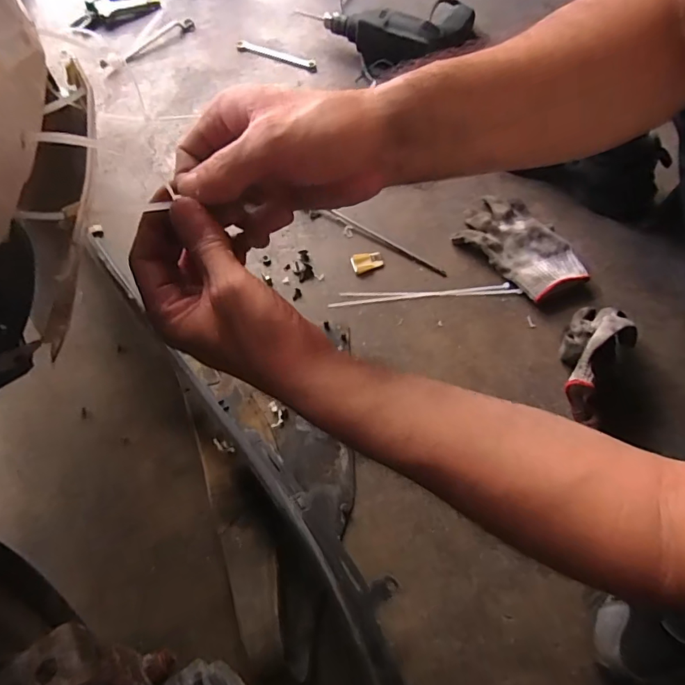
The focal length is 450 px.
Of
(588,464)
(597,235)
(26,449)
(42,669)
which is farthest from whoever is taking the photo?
(597,235)

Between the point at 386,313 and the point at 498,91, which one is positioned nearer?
the point at 498,91

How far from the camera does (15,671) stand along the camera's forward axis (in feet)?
0.408

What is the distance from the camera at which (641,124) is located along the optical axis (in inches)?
12.46

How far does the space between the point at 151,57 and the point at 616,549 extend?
1.018 metres

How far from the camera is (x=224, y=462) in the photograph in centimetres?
50.4

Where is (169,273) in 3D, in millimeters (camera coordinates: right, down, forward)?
(-99, -39, 267)

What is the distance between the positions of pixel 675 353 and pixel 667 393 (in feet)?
0.212

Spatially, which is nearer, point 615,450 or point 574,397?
point 615,450

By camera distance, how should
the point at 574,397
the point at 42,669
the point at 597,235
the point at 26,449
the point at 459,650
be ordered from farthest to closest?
the point at 597,235 > the point at 26,449 > the point at 574,397 > the point at 459,650 > the point at 42,669

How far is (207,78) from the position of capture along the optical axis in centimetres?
84.7

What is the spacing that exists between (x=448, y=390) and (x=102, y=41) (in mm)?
984

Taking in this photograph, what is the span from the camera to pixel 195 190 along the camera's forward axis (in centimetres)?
25.3

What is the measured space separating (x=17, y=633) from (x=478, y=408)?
0.362m

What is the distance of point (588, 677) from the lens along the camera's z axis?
428 mm

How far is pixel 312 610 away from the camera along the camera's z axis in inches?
17.39

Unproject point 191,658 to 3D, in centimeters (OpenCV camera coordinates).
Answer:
(-13.9, 29.1, 40.6)

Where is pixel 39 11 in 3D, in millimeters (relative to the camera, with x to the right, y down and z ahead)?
(-605, -661, 974)

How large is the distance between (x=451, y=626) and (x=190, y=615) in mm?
258

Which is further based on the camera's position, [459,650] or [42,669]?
[459,650]

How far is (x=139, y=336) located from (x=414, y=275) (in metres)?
0.370

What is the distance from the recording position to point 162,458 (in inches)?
21.00

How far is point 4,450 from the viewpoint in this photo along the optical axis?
0.550m
